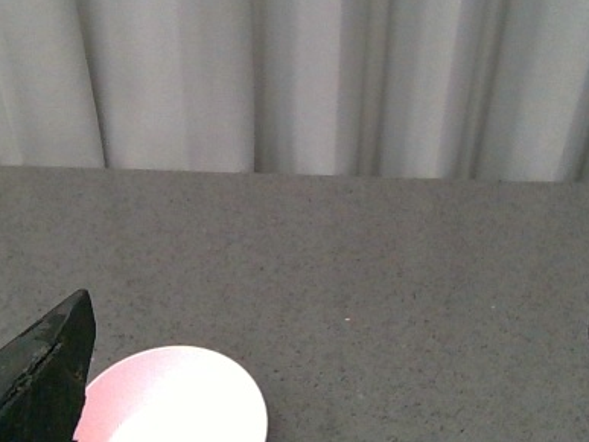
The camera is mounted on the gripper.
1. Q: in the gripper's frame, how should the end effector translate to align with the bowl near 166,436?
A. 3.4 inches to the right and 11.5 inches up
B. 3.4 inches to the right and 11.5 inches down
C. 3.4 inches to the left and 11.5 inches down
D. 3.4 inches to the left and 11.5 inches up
C. 3.4 inches to the left and 11.5 inches down
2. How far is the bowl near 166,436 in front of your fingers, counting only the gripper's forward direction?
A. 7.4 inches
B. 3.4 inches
A. 7.4 inches
